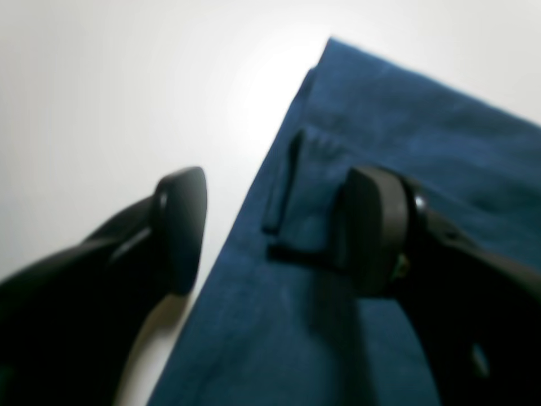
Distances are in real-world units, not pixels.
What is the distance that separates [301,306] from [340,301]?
0.014m

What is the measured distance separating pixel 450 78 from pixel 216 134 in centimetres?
12.2

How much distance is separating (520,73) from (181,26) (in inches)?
7.02

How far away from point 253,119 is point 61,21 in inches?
4.16

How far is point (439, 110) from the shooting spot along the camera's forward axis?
0.429 ft

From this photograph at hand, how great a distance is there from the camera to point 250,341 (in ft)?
0.343

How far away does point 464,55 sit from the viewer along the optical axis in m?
0.159

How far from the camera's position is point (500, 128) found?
132 millimetres

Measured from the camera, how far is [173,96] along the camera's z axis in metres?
0.143

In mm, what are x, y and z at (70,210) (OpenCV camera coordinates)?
(-82, 3, 128)

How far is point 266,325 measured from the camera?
10.6 cm

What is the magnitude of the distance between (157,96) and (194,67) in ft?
0.074

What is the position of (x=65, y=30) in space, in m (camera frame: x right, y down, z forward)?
(-0.098, -0.083, 0.149)

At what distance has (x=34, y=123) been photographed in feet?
0.448

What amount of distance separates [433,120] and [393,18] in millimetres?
71

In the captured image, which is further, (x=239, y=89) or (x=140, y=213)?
(x=239, y=89)

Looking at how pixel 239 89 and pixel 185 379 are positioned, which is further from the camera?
pixel 239 89

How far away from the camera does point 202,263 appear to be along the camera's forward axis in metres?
0.113

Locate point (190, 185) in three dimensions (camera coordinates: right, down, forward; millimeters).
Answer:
(-25, -6, 99)

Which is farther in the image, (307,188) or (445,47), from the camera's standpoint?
(445,47)

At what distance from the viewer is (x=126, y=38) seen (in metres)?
0.150
